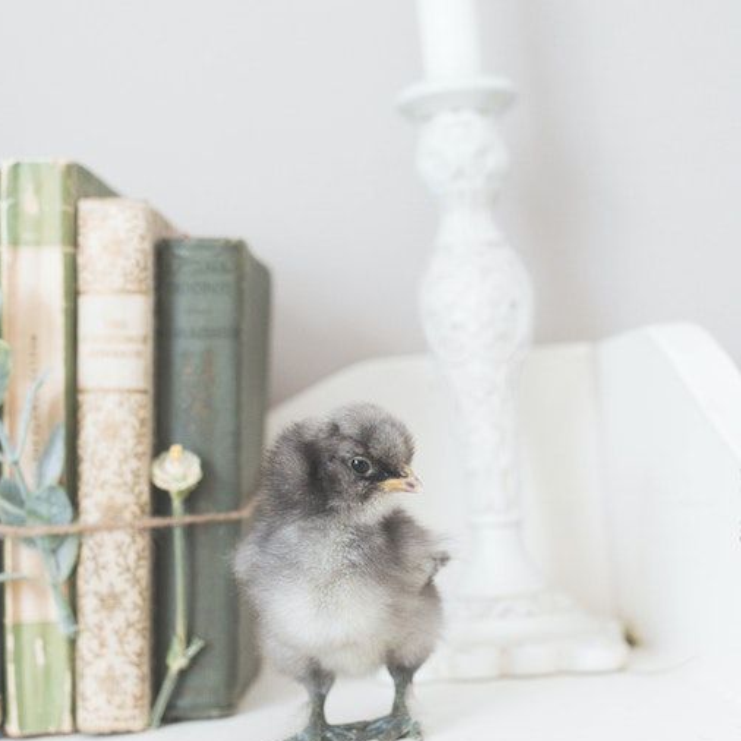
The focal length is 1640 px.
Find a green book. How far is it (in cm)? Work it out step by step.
Position in the image: (54, 401)
Endpoints: (37, 731), (46, 160)
Size in pixels = √((46 - 37)² + (731 - 160)²) = 571 px
Physical size ≈ 17.2 cm
Depth = focal length × physical size / size in pixels = 1640 × 17.2 / 571 = 49.4 cm
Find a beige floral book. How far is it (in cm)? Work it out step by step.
Position in the image: (116, 462)
Endpoints: (112, 730), (120, 198)
Size in pixels = √((120 - 112)² + (730 - 198)²) = 532 px
Physical size ≈ 16.2 cm
Depth = focal length × physical size / size in pixels = 1640 × 16.2 / 532 = 49.9 cm
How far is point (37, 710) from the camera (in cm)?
49.7
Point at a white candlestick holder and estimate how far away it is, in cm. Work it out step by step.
Position in the image: (483, 400)
Endpoints: (448, 84), (523, 672)
Size in pixels = √((523 - 448)² + (672 - 84)²) = 593 px
Physical size ≈ 20.2 cm
Depth = focal length × physical size / size in pixels = 1640 × 20.2 / 593 = 55.9 cm
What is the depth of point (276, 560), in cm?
45.7
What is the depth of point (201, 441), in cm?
51.1
